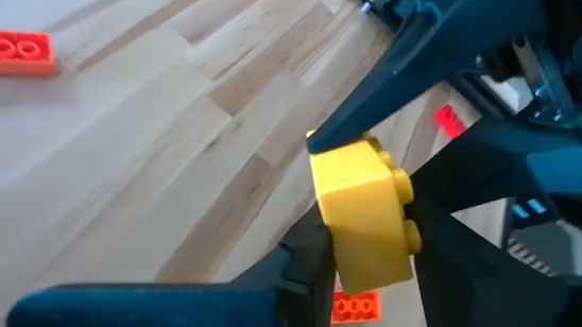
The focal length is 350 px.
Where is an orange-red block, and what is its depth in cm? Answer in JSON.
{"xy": [27, 49], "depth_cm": 30.4}
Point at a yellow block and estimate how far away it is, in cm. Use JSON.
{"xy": [364, 188], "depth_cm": 8.5}
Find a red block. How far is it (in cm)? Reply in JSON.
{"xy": [447, 118], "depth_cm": 60.6}
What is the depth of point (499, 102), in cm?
72.8
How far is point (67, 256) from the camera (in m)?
0.28
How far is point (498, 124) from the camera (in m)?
0.14
